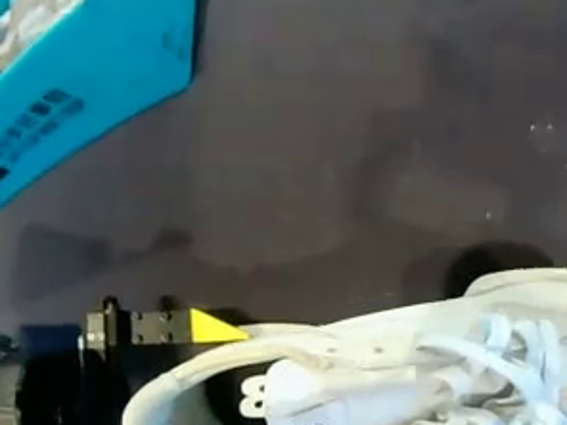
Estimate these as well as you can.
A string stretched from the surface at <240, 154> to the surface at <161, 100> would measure 112 mm.
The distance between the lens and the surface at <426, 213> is 239 mm.
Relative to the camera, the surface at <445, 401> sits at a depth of 134 mm.
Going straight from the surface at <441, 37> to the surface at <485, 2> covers 52 mm.
